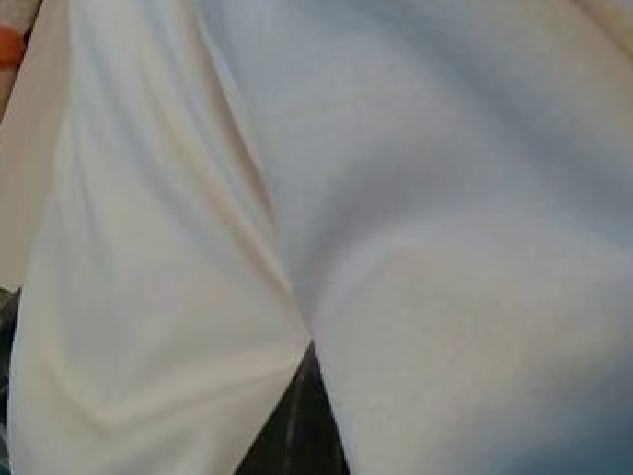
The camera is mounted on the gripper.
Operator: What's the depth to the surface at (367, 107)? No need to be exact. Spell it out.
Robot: Six centimetres.
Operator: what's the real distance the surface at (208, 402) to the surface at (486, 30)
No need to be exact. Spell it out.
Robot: Eight centimetres.
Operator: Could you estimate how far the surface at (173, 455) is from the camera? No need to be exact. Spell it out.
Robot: Eleven centimetres.
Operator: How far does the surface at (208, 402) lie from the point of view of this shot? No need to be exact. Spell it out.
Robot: Eleven centimetres.
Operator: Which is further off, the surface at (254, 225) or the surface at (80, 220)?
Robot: The surface at (80, 220).
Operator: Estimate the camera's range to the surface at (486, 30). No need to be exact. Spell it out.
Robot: Six centimetres.
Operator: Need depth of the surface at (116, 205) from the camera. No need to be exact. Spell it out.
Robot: Thirteen centimetres.
